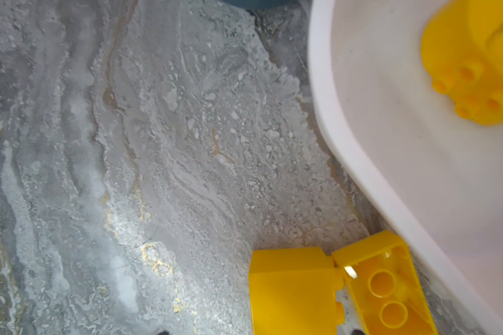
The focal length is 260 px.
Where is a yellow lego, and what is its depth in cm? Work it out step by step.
Position in the image: (295, 277)
Edge pixels: (250, 296), (335, 293)
Size in pixels = √((335 - 250)² + (296 - 293)²) = 85 px
Real size ≈ 3.8 cm
Depth = focal length · real size / size in pixels = 260 · 3.8 / 85 = 11.6 cm
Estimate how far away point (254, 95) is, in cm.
13.4
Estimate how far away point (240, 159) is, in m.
0.14
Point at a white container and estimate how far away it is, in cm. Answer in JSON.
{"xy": [499, 200], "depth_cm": 13.3}
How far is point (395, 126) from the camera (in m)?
0.13
